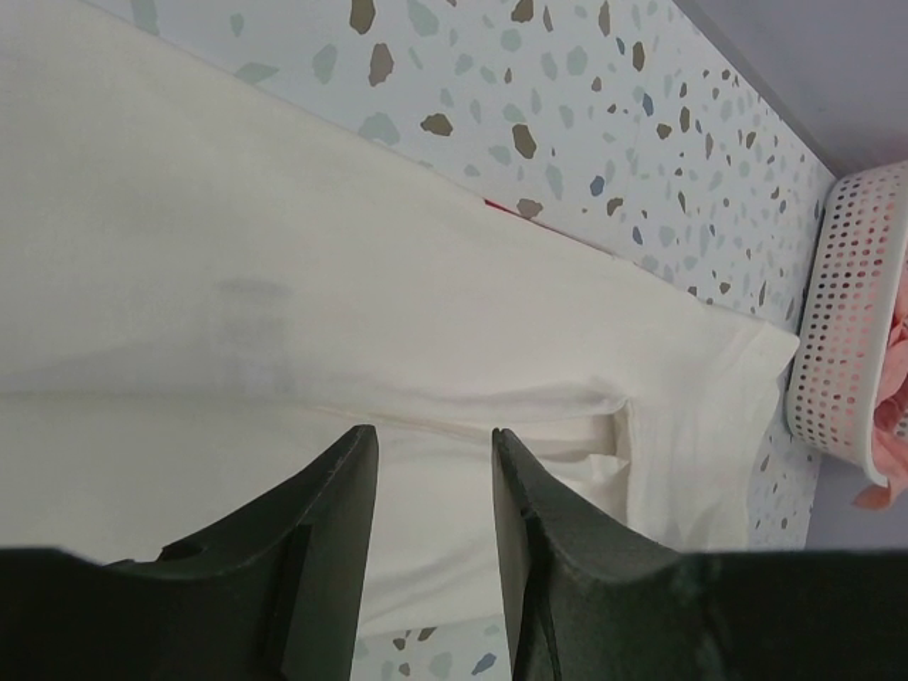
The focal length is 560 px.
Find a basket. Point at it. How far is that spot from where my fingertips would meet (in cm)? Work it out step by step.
Where the fingertips would meet: pixel (432, 436), depth ≈ 14.8 cm
Basket: pixel (830, 403), depth ≈ 55.2 cm
Ahead = object depth − fingertip depth = 55.2 − 14.8 = 40.4 cm
Right of the fingertips ≈ 37.9 cm
Down from the fingertips ≈ 3.5 cm
Straight-line distance = √(ahead² + right² + down²) = √(40.4² + 37.9² + 3.5²) = 55.5 cm
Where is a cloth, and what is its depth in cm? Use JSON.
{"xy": [209, 244], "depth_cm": 21.9}
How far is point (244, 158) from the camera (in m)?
0.223
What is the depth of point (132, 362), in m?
0.206
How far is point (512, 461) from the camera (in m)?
0.113
